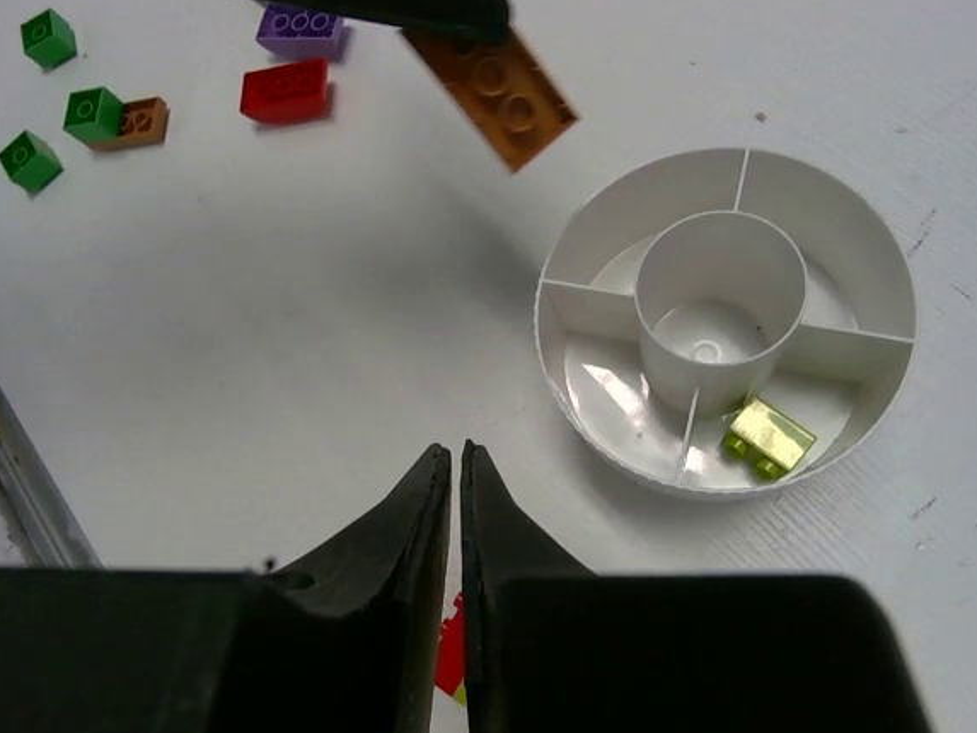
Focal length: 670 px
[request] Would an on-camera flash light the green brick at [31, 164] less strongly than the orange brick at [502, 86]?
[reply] Yes.
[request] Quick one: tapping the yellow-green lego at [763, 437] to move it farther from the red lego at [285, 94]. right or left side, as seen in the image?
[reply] Left.
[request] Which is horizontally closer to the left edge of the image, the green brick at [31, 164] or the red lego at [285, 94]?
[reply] The green brick.
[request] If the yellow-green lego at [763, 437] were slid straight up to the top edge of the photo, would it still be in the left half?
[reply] No.
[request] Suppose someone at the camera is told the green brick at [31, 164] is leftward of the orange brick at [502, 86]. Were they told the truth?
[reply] Yes.
